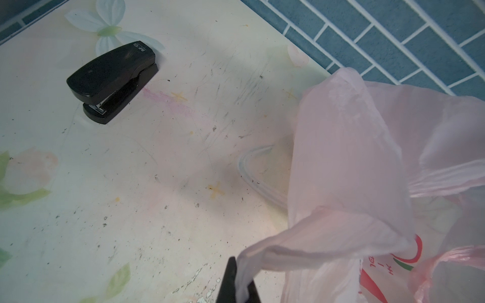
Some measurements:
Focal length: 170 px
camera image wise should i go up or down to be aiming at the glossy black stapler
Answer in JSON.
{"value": "up"}

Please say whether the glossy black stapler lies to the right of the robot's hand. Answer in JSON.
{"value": false}

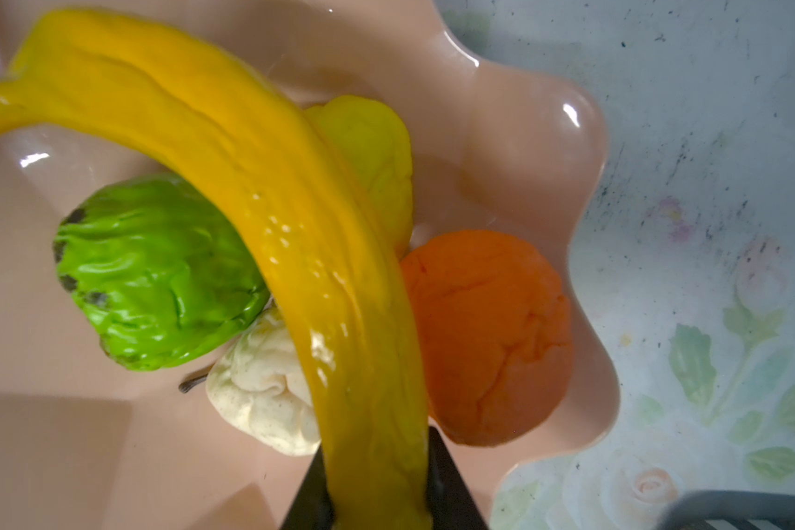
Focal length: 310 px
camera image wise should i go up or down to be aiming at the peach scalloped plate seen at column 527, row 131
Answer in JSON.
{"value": "up"}

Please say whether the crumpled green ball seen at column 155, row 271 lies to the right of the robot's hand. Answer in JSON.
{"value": false}

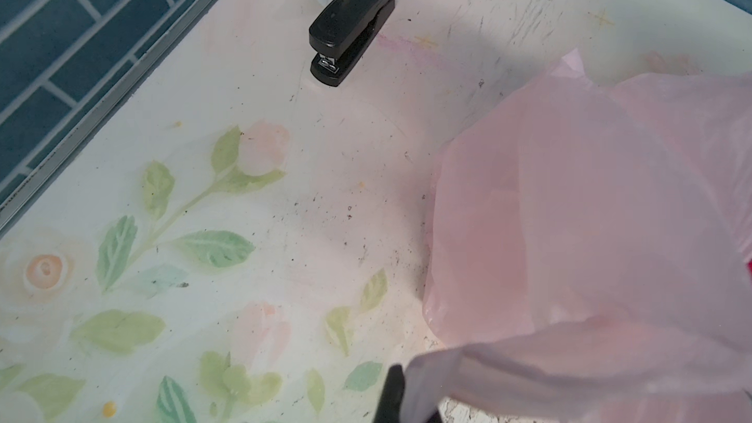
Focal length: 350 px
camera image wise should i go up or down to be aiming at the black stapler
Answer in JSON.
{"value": "up"}

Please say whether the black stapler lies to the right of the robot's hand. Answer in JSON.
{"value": false}

